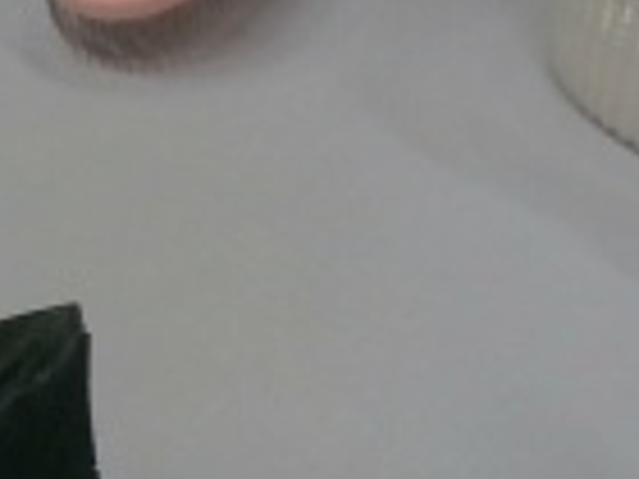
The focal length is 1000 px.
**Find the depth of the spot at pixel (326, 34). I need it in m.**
~0.349 m

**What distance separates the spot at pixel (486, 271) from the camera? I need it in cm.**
~24.3 cm

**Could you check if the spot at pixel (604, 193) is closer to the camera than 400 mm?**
yes

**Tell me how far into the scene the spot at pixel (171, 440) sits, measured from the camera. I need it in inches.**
~7.8 in

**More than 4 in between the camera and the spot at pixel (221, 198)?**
yes

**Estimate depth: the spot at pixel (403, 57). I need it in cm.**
~33.7 cm

